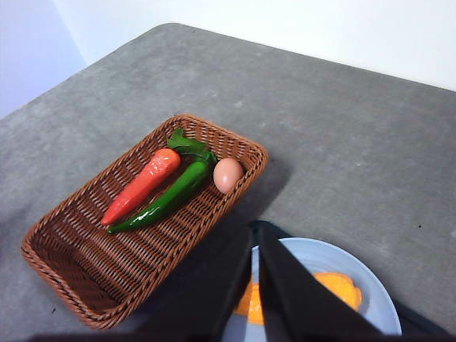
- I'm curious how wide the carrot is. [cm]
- Approx. 3.1 centimetres
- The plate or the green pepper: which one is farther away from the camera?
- The green pepper
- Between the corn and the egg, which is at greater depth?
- The egg
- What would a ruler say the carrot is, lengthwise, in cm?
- Approx. 13.8 centimetres
